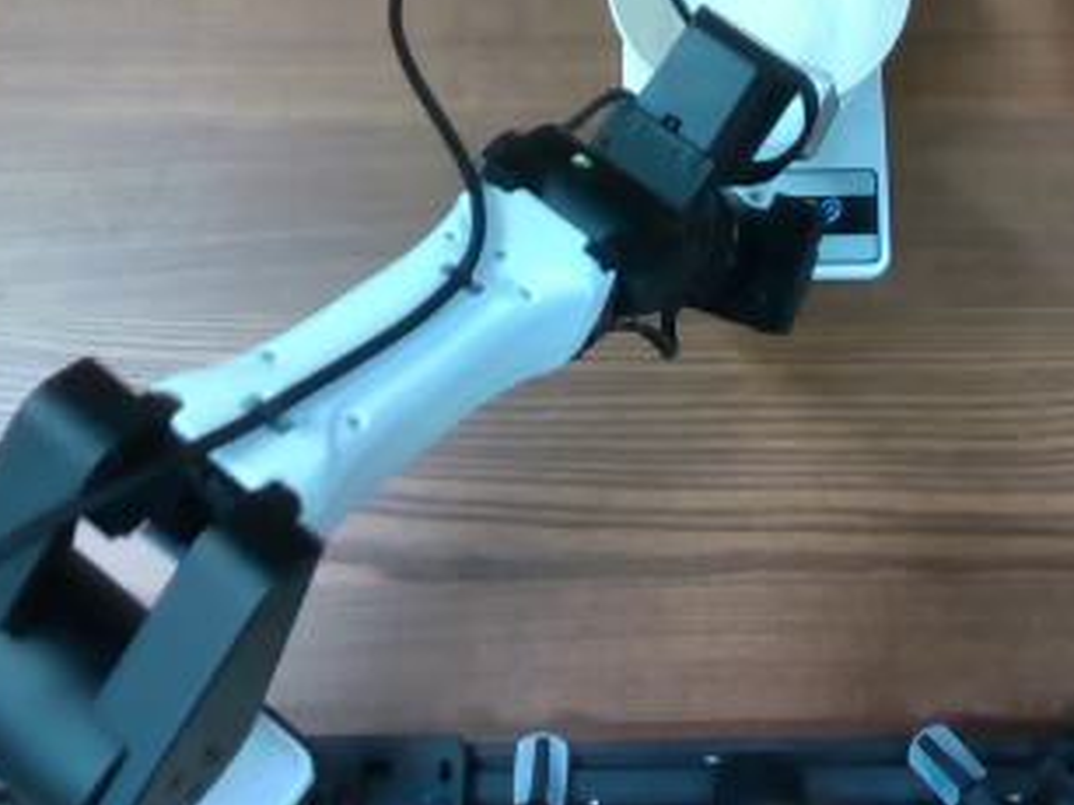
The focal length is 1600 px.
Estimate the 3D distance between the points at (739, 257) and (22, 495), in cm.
36.8
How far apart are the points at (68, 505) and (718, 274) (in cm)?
35.0
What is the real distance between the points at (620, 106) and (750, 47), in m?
0.059
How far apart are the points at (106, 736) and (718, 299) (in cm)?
38.5
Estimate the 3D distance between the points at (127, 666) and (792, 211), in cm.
40.1
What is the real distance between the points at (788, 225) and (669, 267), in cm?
14.9
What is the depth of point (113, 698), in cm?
43.3
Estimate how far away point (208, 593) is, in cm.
42.3
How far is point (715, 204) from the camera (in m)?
0.715
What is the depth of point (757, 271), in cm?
76.0
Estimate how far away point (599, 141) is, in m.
0.659
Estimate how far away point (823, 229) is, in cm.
75.4
